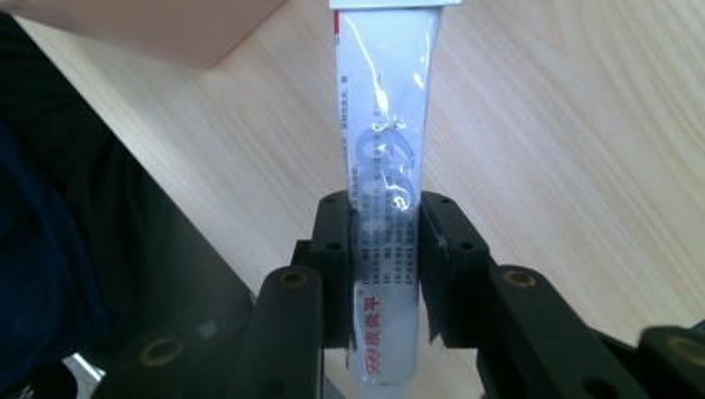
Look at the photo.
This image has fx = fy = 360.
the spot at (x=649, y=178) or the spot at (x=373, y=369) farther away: spot at (x=649, y=178)
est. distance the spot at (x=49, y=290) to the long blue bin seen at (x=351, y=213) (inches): Not in frame.
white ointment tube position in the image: (x=383, y=167)
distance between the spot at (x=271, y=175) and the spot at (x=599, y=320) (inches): 9
